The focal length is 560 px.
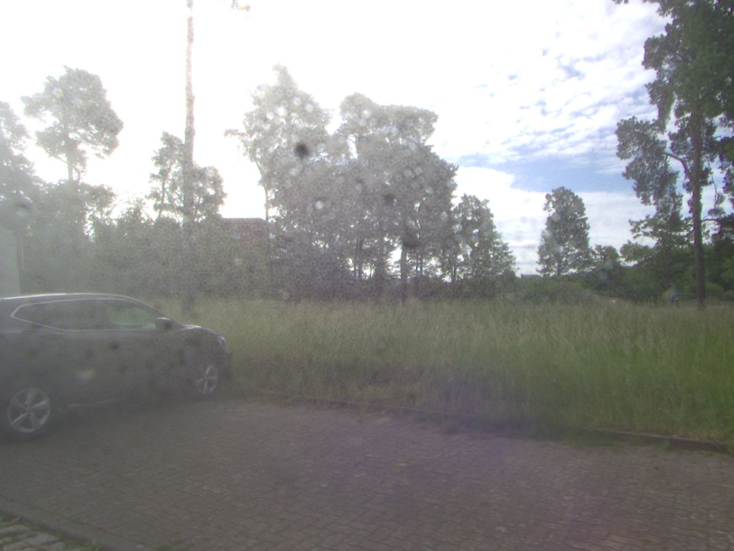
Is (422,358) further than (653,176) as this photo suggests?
No

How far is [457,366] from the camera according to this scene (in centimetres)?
911

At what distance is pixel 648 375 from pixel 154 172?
240ft

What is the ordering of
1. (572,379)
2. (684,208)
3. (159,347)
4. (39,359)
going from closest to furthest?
(39,359)
(572,379)
(159,347)
(684,208)

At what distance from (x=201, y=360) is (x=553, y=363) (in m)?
5.03

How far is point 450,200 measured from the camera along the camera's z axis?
51453 millimetres

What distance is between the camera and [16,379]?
6041 millimetres

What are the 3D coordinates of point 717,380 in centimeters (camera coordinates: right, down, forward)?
(428, 123, 678)

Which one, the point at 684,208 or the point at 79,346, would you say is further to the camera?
the point at 684,208

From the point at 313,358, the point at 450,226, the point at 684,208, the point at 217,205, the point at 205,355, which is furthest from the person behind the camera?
the point at 217,205

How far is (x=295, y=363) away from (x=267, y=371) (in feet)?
1.54

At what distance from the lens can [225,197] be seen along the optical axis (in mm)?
67893

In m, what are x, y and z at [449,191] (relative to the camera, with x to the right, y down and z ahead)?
(7.55, -7.32, 51.15)

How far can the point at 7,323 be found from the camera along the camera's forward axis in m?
6.02

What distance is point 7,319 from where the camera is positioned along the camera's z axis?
6066 mm

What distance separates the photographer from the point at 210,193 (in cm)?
6823

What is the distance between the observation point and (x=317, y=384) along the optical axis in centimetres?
827

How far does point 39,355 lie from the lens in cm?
614

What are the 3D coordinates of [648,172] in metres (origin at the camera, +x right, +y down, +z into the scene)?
(21.77, -7.64, 43.44)

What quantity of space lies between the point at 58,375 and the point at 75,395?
12.2 inches

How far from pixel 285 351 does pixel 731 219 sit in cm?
3704

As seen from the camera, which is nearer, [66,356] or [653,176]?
[66,356]

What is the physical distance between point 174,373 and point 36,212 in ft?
232
